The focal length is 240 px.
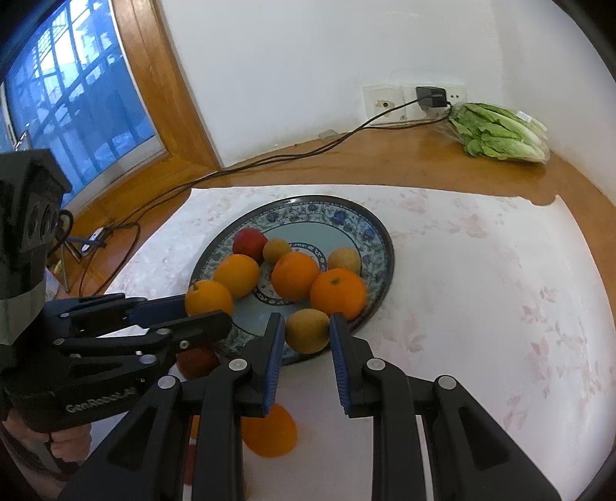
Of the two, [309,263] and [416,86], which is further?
[416,86]

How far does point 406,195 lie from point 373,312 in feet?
0.545

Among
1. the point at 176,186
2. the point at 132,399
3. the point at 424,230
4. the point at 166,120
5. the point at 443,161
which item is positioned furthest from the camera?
the point at 176,186

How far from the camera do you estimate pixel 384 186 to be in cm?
26.8

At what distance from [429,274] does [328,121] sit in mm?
400

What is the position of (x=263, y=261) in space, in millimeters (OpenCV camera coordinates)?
(-39, 2, 210)

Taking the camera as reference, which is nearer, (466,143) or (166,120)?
(466,143)

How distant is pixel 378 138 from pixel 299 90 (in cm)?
18.1

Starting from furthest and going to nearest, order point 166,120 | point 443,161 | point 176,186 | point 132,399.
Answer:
point 176,186 → point 166,120 → point 443,161 → point 132,399

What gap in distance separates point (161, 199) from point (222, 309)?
17.28 inches

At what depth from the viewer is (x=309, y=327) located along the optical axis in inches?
4.71

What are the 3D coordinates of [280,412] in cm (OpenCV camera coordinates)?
(-1.5, 8.1, 10.6)

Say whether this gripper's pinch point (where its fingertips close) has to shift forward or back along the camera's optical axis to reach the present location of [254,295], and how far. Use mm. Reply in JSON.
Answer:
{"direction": "forward", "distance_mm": 60}

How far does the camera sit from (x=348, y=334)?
99 mm

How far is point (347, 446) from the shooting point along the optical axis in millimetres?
102

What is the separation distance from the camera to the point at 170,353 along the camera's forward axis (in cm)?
9.7

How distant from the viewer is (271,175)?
37.8 cm

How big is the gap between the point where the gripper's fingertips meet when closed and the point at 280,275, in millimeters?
44

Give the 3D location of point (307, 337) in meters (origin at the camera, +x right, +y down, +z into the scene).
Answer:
(0.000, 0.041, 0.118)

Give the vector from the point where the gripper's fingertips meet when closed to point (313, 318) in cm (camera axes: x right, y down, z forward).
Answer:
(0.2, -0.5, -0.6)

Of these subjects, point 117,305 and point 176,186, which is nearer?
point 117,305

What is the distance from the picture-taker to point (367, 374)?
0.073 metres

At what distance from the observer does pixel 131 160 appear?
47.9 cm

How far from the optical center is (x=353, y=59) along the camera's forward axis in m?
0.337

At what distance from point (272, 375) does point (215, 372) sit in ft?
0.067

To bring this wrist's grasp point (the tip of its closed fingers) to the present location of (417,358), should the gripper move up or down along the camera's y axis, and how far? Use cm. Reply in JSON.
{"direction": "down", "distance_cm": 2.6}

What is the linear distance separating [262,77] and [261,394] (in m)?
0.487
